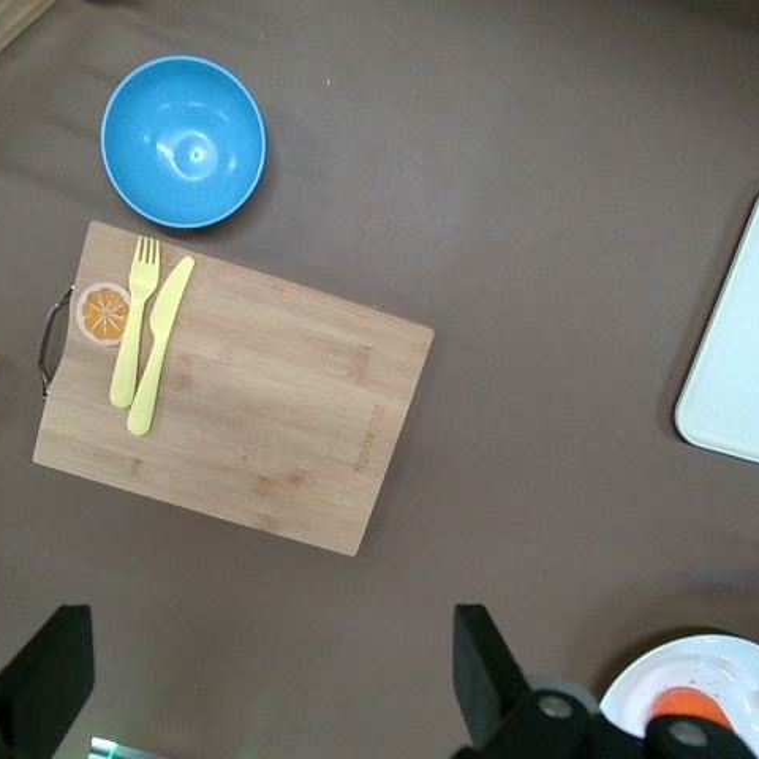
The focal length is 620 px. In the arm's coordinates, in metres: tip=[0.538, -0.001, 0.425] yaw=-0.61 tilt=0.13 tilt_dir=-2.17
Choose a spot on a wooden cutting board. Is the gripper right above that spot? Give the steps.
Wooden cutting board: pixel (288, 383)
Going straight down, the gripper lands at: (301, 358)
Gap right in the image ≈ -0.013 m
Gap up in the image ≈ -0.024 m
Image right, in the arm's axes = (cos(yaw), sin(yaw)) = (cos(-0.61), sin(-0.61)) = (0.820, -0.573)
Image up, in the arm's axes = (-sin(yaw), cos(yaw)) = (0.573, 0.820)
Move = gap right * image right + gap up * image up = -0.013 * (0.820, -0.573) + (-0.024) * (0.573, 0.820) = (-0.024, -0.012) m
Target = tip + move = (0.538, -0.001) + (-0.024, -0.012) = (0.514, -0.013) m
Distance to move = sqrt((-0.024)^2 + (-0.012)^2) = 0.027 m
Lined up (within 0.02 m)? 0.027 >= 0.02, so no
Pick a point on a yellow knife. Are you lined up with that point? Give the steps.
Yellow knife: pixel (162, 315)
Going straight down, the gripper lands at: (301, 358)
Gap right in the image ≈ -0.127 m
Gap up in the image ≈ 0.042 m
Image right, in the arm's axes = (cos(yaw), sin(yaw)) = (cos(-0.61), sin(-0.61)) = (0.820, -0.573)
Image up, in the arm's axes = (-sin(yaw), cos(yaw)) = (0.573, 0.820)
Move = gap right * image right + gap up * image up = -0.127 * (0.820, -0.573) + 0.042 * (0.573, 0.820) = (-0.080, 0.107) m
Target = tip + move = (0.538, -0.001) + (-0.080, 0.107) = (0.458, 0.106) m
Distance to move = sqrt((-0.080)^2 + 0.107^2) = 0.134 m
Lined up (within 0.02 m)? 0.134 >= 0.02, so no
